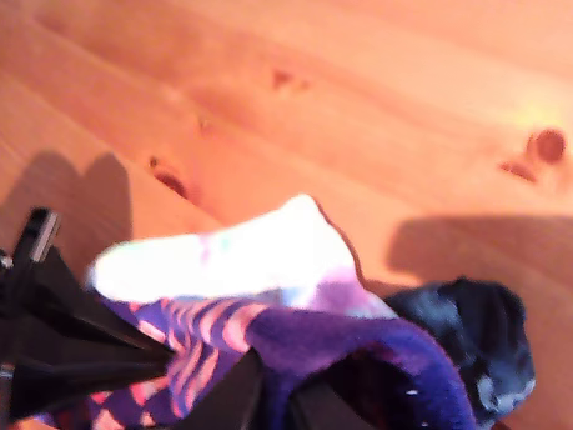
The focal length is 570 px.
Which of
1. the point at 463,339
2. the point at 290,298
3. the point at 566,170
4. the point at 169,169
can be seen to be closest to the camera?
the point at 463,339

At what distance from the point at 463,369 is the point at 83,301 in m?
0.183

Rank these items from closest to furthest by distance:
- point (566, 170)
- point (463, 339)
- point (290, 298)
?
point (463, 339)
point (566, 170)
point (290, 298)

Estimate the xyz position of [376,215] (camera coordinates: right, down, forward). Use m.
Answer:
(0.044, 0.000, 0.284)

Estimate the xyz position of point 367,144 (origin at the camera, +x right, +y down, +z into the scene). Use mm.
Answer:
(42, -37, 299)

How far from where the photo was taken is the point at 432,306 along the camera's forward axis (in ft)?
0.760

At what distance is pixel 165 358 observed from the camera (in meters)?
0.280

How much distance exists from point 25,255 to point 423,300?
0.646ft

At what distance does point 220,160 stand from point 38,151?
163 millimetres

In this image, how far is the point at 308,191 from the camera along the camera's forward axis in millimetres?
304

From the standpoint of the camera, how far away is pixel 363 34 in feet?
1.054

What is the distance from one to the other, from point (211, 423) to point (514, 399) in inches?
6.42

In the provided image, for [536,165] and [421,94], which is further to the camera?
[421,94]

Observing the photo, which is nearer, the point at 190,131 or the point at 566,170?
the point at 566,170

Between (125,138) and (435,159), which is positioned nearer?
(435,159)

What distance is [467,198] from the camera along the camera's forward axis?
26.8 centimetres

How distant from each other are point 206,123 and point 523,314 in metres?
0.213

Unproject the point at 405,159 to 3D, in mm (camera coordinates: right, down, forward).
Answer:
(59, -28, 287)

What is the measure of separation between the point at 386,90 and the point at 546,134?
81mm

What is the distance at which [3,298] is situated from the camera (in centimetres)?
25.7

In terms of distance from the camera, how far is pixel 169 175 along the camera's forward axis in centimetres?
35.1

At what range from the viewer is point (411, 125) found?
0.956 feet

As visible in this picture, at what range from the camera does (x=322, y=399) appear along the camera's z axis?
10.0 centimetres
